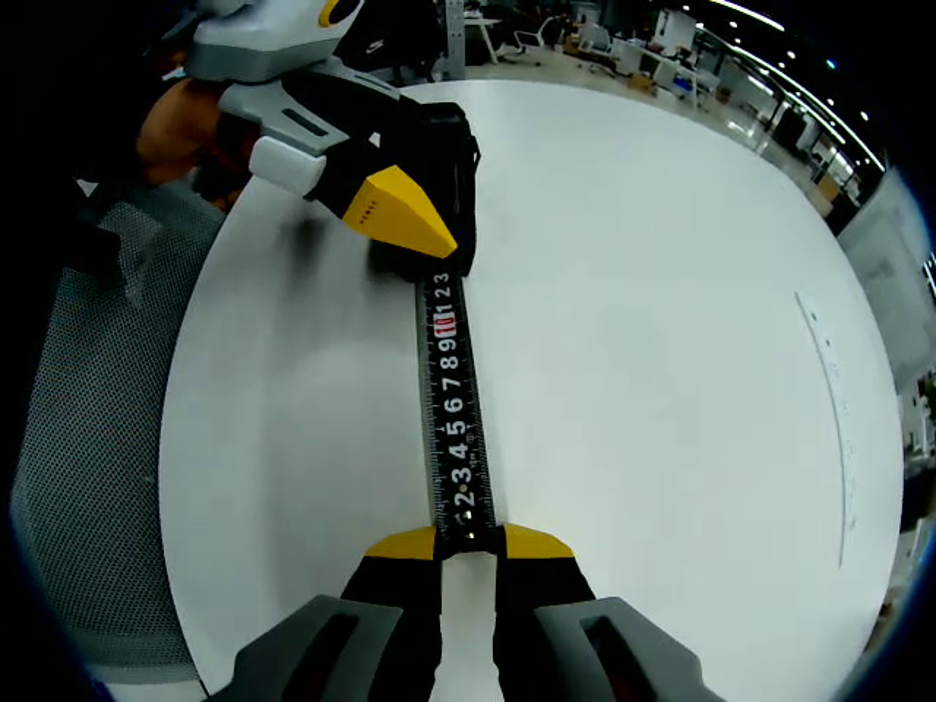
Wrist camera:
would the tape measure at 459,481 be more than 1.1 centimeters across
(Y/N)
Y.
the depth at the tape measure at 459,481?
Roughly 11.1 centimeters.
